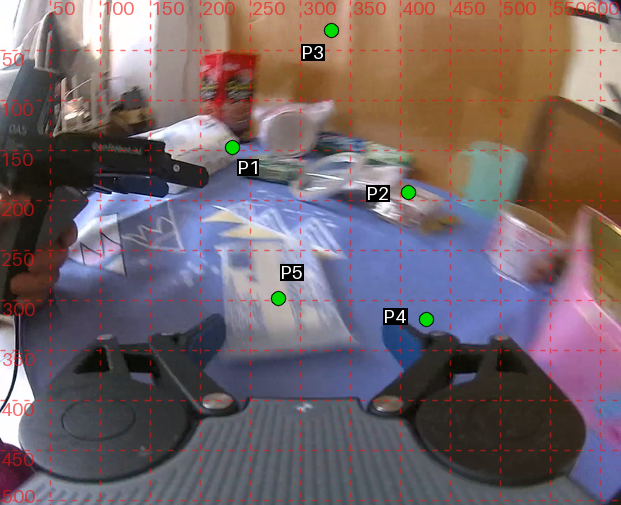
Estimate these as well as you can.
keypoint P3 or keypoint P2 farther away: keypoint P3
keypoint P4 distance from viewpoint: 18.6 cm
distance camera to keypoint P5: 19.4 cm
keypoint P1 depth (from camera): 39.9 cm
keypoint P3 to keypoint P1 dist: 33.4 cm
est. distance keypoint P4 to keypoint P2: 16.6 cm
